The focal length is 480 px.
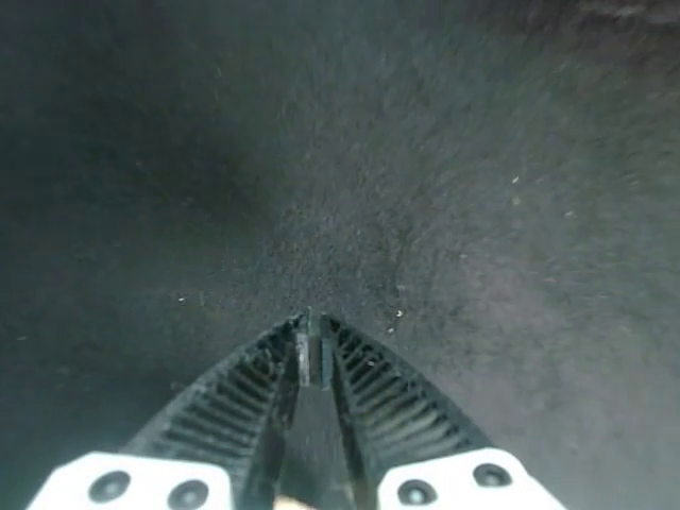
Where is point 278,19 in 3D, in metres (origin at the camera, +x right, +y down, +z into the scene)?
(-0.029, -0.088, 0.180)

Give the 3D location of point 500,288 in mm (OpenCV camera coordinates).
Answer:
(57, 13, 189)

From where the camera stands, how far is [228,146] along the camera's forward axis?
7.15 inches

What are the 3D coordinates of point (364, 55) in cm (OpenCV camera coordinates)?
(0.4, -7.6, 18.2)

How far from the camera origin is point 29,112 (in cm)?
17.7

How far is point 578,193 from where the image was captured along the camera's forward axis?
190mm

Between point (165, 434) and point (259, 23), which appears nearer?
point (165, 434)

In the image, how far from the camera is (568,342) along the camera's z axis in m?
0.193

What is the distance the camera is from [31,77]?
0.579 ft

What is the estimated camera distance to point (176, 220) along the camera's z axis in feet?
0.599

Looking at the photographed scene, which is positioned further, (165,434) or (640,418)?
(640,418)

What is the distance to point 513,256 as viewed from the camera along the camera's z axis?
0.189m

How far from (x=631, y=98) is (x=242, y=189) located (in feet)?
0.509

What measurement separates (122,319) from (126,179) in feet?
0.175

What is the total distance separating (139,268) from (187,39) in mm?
87

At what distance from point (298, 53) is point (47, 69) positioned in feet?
0.303

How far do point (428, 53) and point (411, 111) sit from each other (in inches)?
0.88

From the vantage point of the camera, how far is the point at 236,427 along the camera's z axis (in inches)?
3.51

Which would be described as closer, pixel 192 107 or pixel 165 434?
pixel 165 434

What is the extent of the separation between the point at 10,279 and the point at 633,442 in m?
0.254

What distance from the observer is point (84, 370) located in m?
0.185
